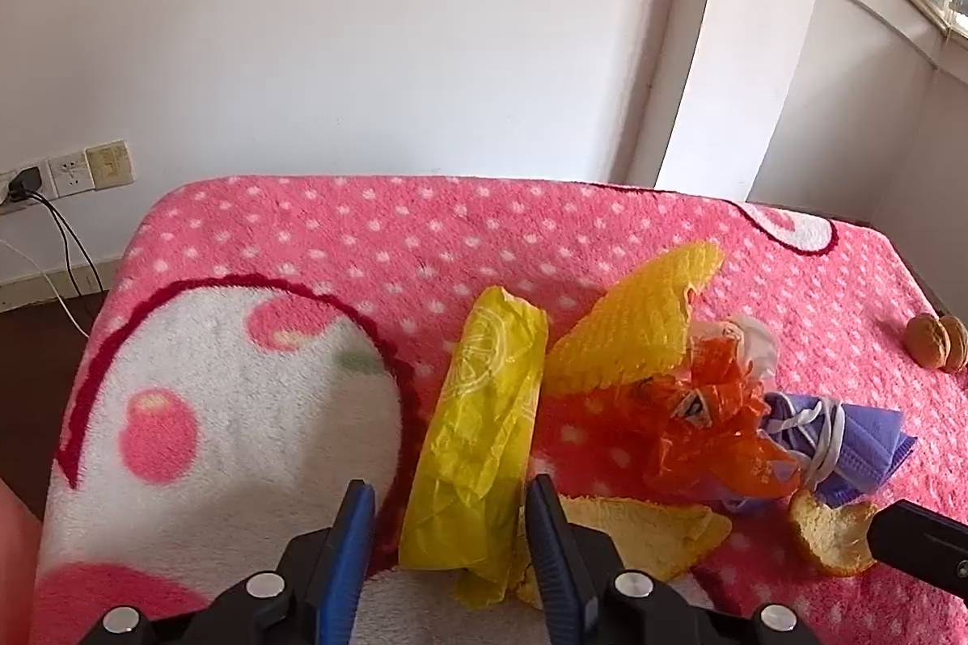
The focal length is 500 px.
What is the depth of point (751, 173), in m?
0.86
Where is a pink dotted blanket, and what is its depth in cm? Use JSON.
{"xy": [610, 236], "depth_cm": 23.2}
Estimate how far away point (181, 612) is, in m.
0.11
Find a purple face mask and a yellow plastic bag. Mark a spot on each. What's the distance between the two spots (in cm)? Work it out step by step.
Purple face mask: at (844, 450), depth ≈ 12.7 cm
Yellow plastic bag: at (476, 454), depth ≈ 12.0 cm
Offset in the image plane ≈ 12.7 cm
Depth offset = 12.7 − 12.0 = 0.7 cm
Straight-line distance = √(offset in the image plane² + depth offset²) = √(12.7² + 0.7²) = 12.7 cm
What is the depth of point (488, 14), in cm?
66.7
